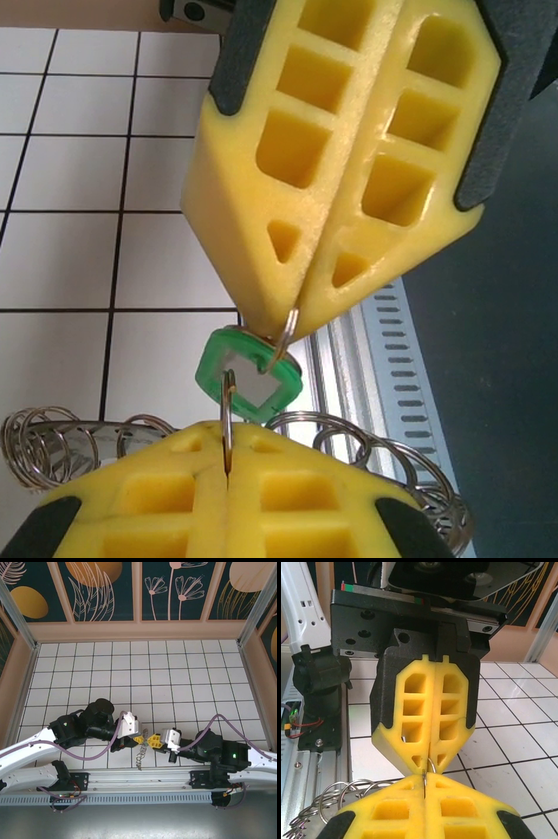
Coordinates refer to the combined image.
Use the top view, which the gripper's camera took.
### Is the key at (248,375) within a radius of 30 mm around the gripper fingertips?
Yes.

